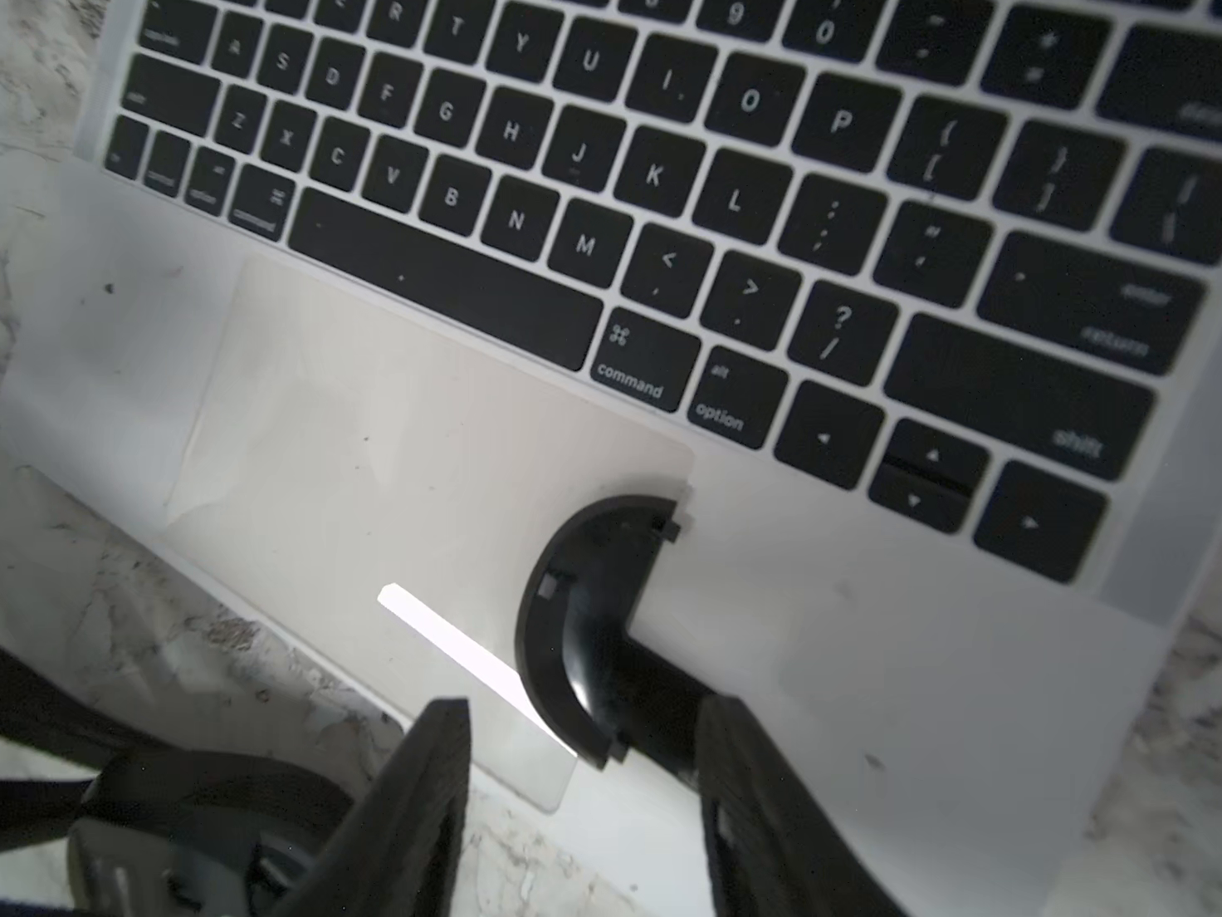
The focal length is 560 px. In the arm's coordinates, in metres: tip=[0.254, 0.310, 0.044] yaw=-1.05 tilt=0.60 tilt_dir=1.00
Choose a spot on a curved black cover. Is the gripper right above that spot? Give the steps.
Curved black cover: at (579, 605)
Going straight down, the gripper lands at: (632, 678)
Gap right in the image: about -0.012 m
Gap up in the image: about 0.014 m
Image right, in the arm's axes = (cos(yaw), sin(yaw)) = (cos(-1.05), sin(-1.05)) = (0.498, -0.867)
Image up, in the arm's axes = (-sin(yaw), cos(yaw)) = (0.867, 0.498)
Move = gap right * image right + gap up * image up = -0.012 * (0.498, -0.867) + 0.014 * (0.867, 0.498) = (0.006, 0.017) m
Target = tip + move = (0.254, 0.310) + (0.006, 0.017) = (0.260, 0.327) m
Distance to move = sqrt(0.006^2 + 0.017^2) = 0.018 m
Lined up (within 0.02 m)? 0.018 < 0.02, so yes
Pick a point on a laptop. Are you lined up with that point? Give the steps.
Laptop: at (630, 140)
Going straight down, the gripper lands at: (632, 678)
Gap right in the image: about 0.001 m
Gap up in the image: about 0.112 m
Image right, in the arm's axes = (cos(yaw), sin(yaw)) = (cos(-1.05), sin(-1.05)) = (0.498, -0.867)
Image up, in the arm's axes = (-sin(yaw), cos(yaw)) = (0.867, 0.498)
Move = gap right * image right + gap up * image up = 0.001 * (0.498, -0.867) + 0.112 * (0.867, 0.498) = (0.098, 0.055) m
Target = tip + move = (0.254, 0.310) + (0.098, 0.055) = (0.352, 0.365) m
Distance to move = sqrt(0.098^2 + 0.055^2) = 0.112 m
Lined up (within 0.02 m)? 0.112 >= 0.02, so no
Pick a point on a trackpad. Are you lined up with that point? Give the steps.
Trackpad: at (373, 458)
Going straight down, the gripper lands at: (632, 678)
Gap right in the image: about -0.068 m
Gap up in the image: about 0.044 m
Image right, in the arm's axes = (cos(yaw), sin(yaw)) = (cos(-1.05), sin(-1.05)) = (0.498, -0.867)
Image up, in the arm's axes = (-sin(yaw), cos(yaw)) = (0.867, 0.498)
Move = gap right * image right + gap up * image up = -0.068 * (0.498, -0.867) + 0.044 * (0.867, 0.498) = (0.004, 0.081) m
Target = tip + move = (0.254, 0.310) + (0.004, 0.081) = (0.258, 0.391) m
Distance to move = sqrt(0.004^2 + 0.081^2) = 0.081 m
Lined up (within 0.02 m)? 0.081 >= 0.02, so no
